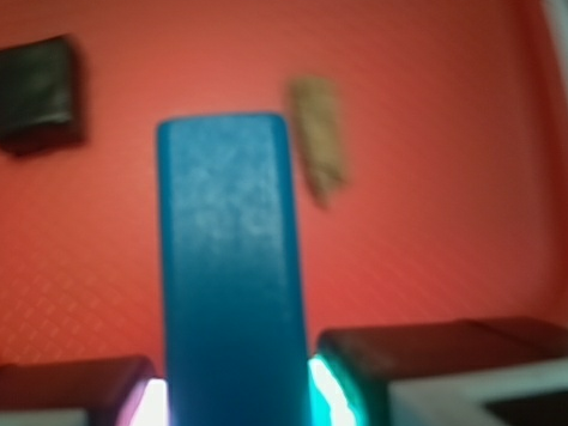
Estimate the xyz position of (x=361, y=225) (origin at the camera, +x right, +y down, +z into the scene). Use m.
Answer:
(0.039, 0.006, 0.206)

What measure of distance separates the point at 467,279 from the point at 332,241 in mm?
74

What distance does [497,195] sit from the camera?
21.7 centimetres

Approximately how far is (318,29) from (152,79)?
0.296ft

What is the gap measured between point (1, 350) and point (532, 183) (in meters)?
0.292

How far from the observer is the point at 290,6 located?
8.44 inches

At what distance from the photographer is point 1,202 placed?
18.4cm

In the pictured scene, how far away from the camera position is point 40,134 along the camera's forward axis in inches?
6.81

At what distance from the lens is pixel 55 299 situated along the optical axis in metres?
0.183

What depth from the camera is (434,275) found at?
208mm

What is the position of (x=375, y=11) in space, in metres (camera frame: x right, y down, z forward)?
(0.049, -0.108, 0.220)

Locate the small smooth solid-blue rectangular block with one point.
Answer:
(233,314)

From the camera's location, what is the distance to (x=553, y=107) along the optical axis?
0.717ft

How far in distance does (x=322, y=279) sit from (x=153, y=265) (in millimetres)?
85

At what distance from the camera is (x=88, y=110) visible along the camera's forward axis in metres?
0.194
